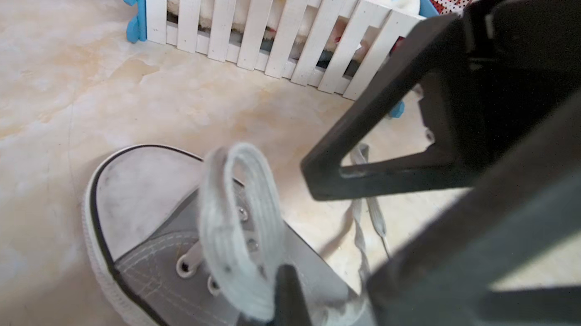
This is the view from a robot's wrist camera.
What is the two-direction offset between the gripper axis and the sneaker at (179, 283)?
Left by 4.1 centimeters / down by 2.8 centimeters.
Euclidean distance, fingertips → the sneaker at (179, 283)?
5.4 centimeters.
